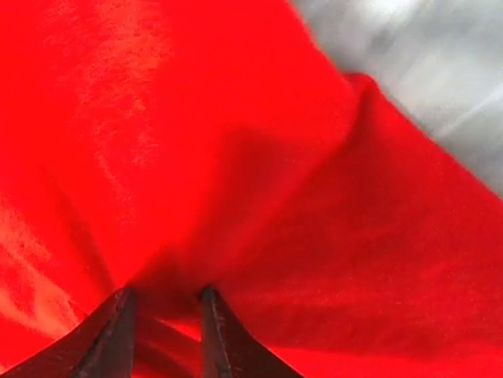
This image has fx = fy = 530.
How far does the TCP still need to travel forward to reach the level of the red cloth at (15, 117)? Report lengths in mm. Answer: 17 mm
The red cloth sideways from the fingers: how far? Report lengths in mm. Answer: Left: 34 mm
